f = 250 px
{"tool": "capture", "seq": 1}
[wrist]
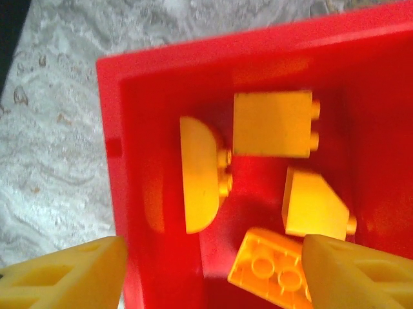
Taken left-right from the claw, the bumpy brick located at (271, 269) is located 1.3 inches to the right.
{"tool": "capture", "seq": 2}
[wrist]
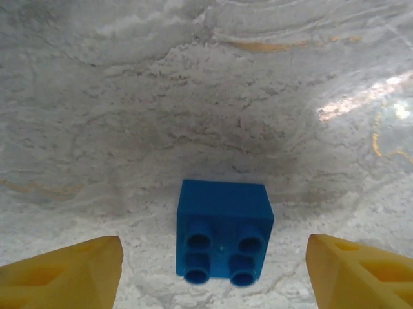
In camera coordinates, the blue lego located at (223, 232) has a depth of 3.3 inches.
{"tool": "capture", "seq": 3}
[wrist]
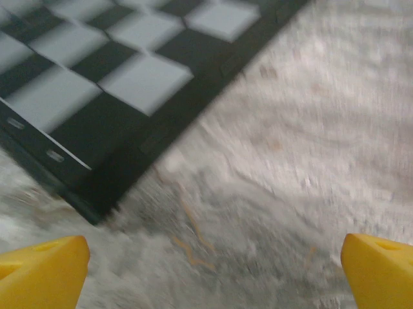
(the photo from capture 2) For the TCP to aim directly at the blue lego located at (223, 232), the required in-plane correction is 0.1 inches to the right and 0.5 inches up.
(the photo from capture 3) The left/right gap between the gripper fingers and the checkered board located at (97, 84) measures 2.8 inches to the left.
